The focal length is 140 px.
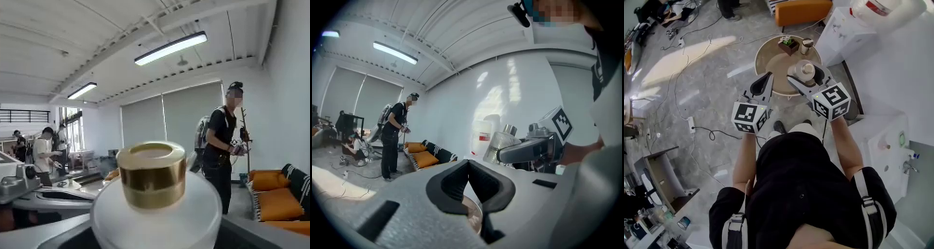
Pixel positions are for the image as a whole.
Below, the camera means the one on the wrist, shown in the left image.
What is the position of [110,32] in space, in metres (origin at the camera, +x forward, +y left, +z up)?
(1.976, 0.682, 1.422)

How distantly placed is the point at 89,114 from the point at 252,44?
5810 mm

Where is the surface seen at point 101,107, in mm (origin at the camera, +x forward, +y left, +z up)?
(5333, 2043, 676)

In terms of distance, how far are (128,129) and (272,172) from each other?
4.210m

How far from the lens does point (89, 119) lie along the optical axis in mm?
5678

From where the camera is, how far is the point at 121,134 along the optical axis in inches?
192.71

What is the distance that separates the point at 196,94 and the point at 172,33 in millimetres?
1840

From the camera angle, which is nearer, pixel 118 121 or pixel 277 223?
pixel 277 223

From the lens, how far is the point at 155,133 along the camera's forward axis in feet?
13.943

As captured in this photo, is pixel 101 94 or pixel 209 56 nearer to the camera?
pixel 209 56

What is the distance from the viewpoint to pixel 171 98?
13.258ft

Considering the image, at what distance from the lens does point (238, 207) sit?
5.840 feet

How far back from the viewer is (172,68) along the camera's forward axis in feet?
11.146

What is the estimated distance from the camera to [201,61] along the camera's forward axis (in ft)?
10.074

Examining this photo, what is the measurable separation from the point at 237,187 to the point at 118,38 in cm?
363.1

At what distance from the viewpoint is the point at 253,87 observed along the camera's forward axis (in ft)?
9.077
